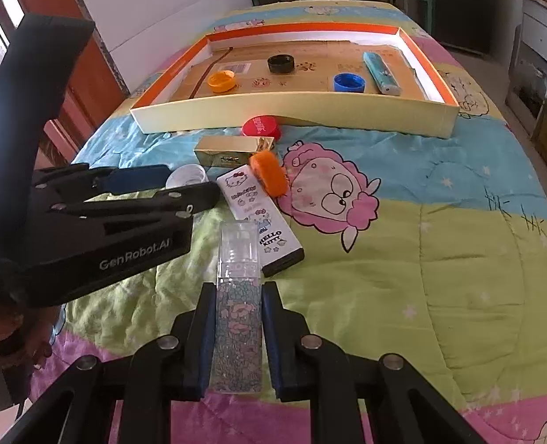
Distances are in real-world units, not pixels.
* **direct distance point column 223, row 27–point column 312, row 108:** 18.2 inches
* **sensor-to-point column 301, row 145 distance:** 8.0 inches
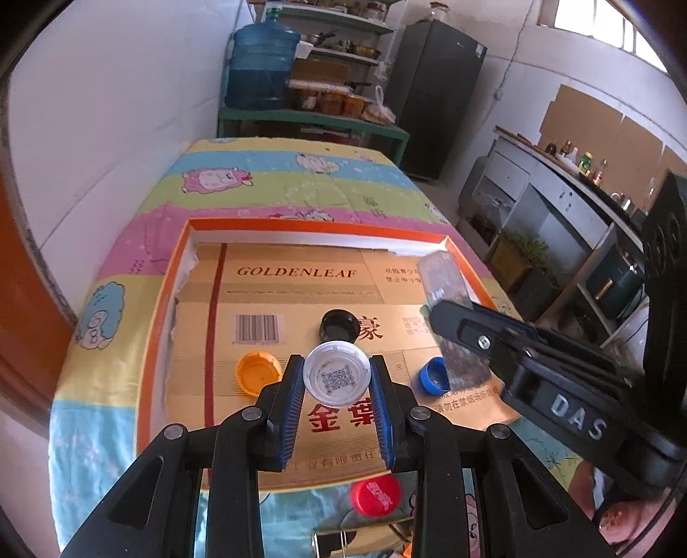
* **direct distance point column 284, row 444–point column 149, row 406:** 4.2 inches
* **sensor-to-point column 149, row 406 distance:** 4.6 inches
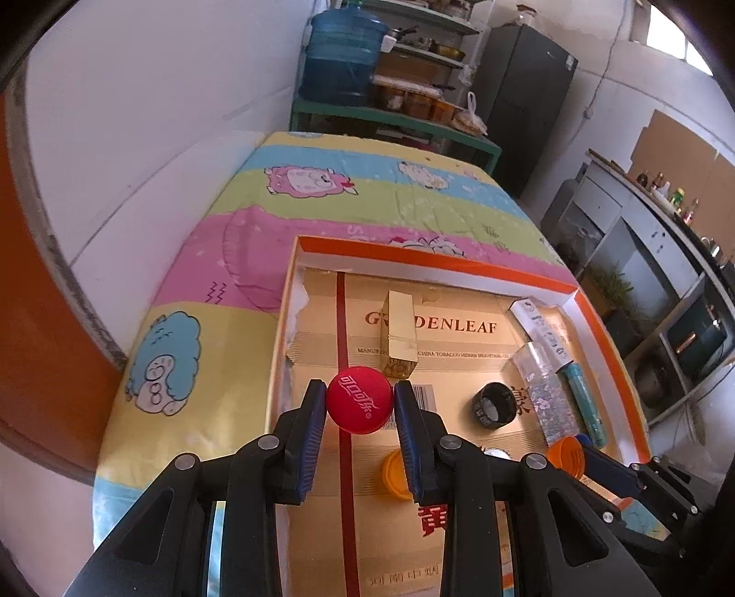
* **direct distance point column 328, row 162–point column 215, row 267:** 10.9 inches
* **sensor-to-point column 314, row 279 distance:** 8.3 inches
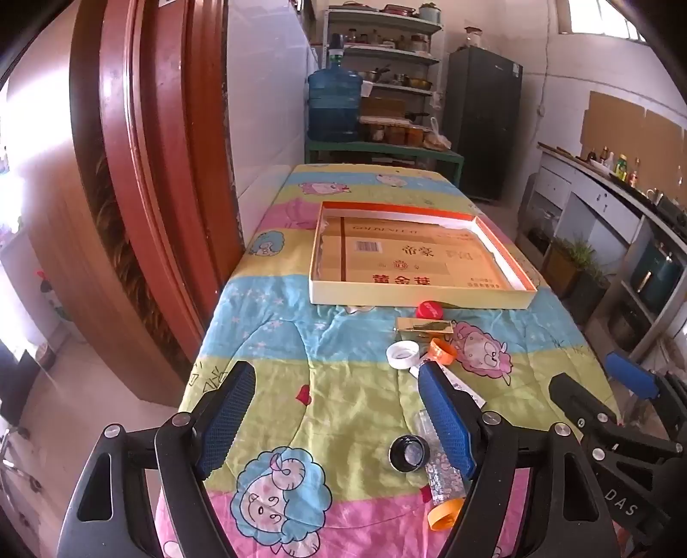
* **direct distance point column 217, row 113–point column 431, row 276:** 13.8 inches
* **sensor-to-point column 431, row 276 distance:** 13.6 inches
